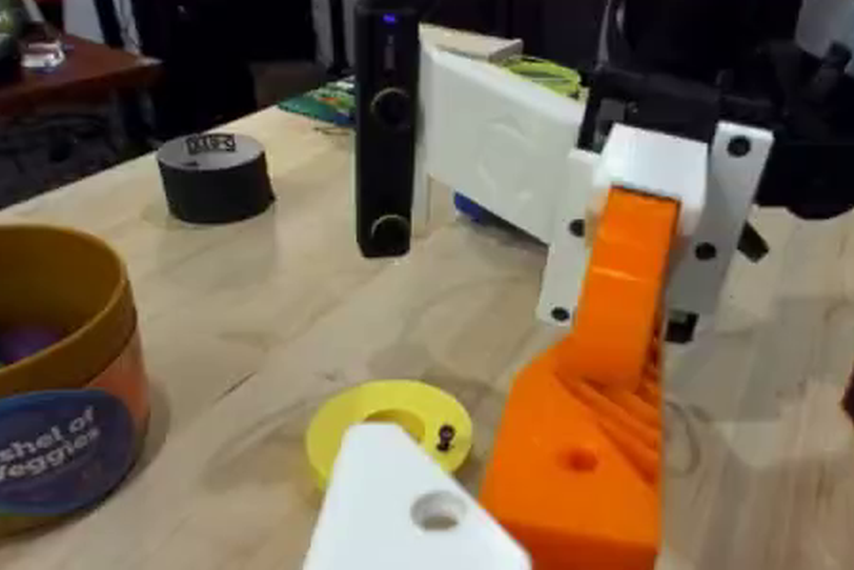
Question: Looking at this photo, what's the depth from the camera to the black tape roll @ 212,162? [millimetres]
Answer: 570

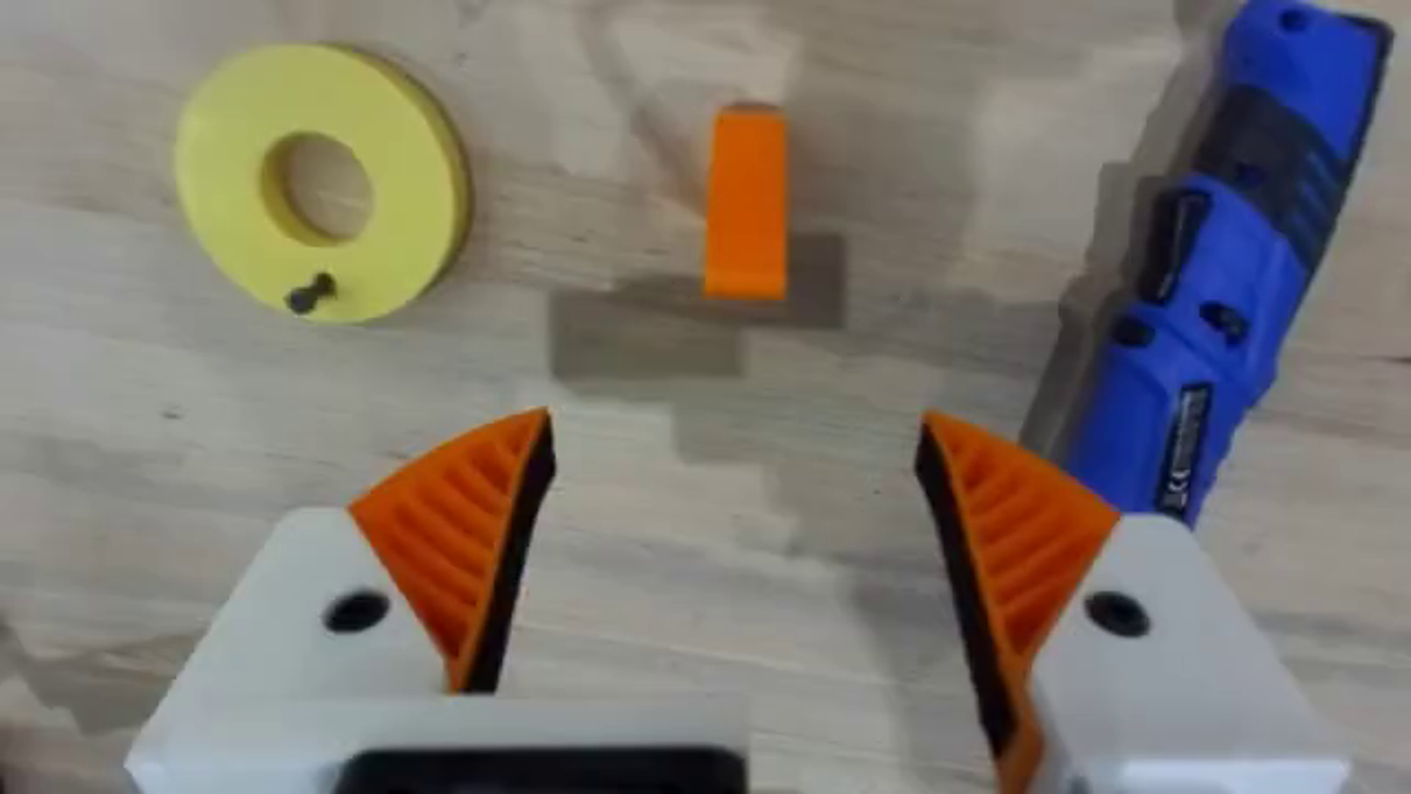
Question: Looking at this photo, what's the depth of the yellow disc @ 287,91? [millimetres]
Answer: 246

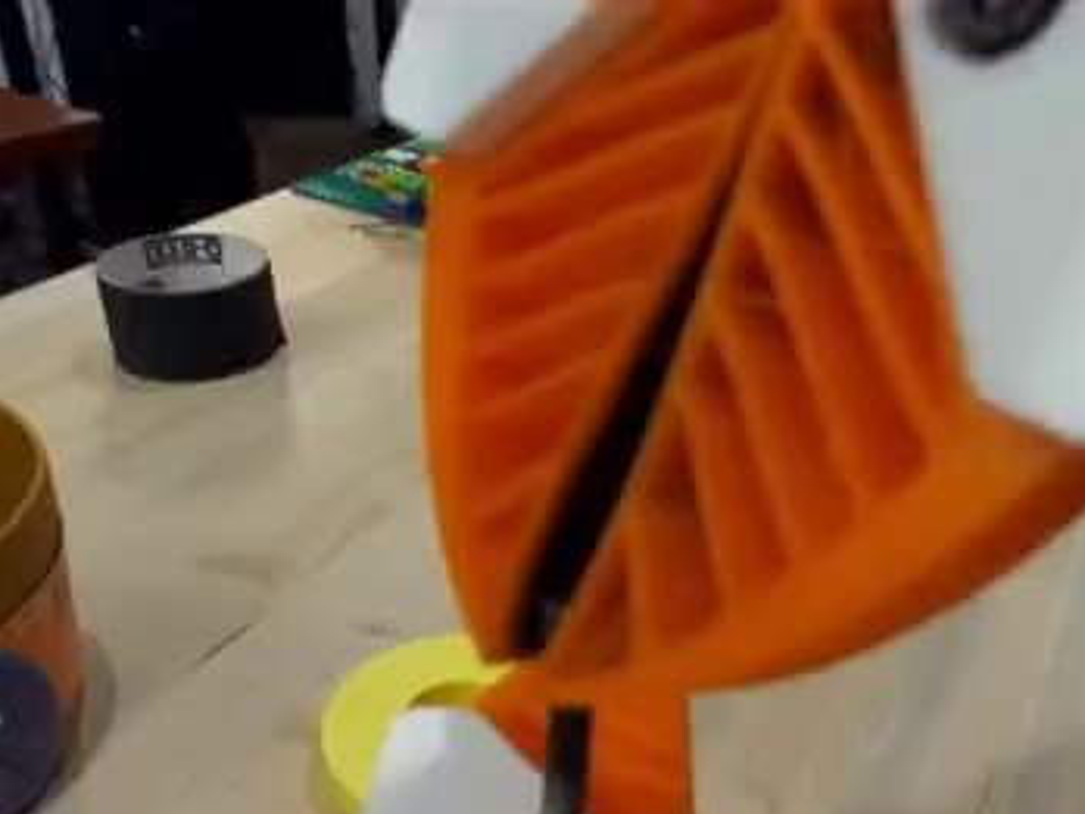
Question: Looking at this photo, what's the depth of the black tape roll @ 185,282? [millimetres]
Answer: 575

